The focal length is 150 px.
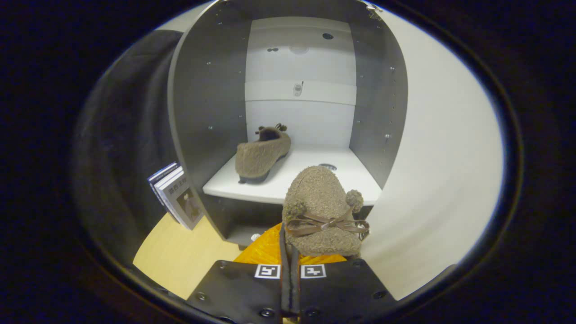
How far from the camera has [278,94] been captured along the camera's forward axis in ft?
1.291

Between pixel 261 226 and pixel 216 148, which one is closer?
pixel 216 148

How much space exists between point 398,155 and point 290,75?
38.2 centimetres

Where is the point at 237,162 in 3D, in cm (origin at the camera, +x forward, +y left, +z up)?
(23.2, 8.8, 1.0)

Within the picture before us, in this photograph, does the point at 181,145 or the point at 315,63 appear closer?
the point at 181,145

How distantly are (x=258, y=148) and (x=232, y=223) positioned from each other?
0.916 ft

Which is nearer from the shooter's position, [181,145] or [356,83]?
[181,145]

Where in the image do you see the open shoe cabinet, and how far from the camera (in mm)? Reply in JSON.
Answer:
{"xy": [198, 112], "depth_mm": 210}

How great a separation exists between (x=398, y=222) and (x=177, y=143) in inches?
14.14

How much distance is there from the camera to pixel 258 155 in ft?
0.772

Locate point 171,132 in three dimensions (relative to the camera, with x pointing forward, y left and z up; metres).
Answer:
(0.164, 0.184, 0.063)

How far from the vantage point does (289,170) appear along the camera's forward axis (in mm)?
300

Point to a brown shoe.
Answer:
(321, 211)

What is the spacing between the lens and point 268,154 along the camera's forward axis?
0.256 m

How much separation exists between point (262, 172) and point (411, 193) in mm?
233

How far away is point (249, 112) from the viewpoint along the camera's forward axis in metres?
0.430

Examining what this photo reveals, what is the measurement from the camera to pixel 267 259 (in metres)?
0.080

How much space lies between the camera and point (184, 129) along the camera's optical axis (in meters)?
0.185

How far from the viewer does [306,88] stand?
1.237 ft
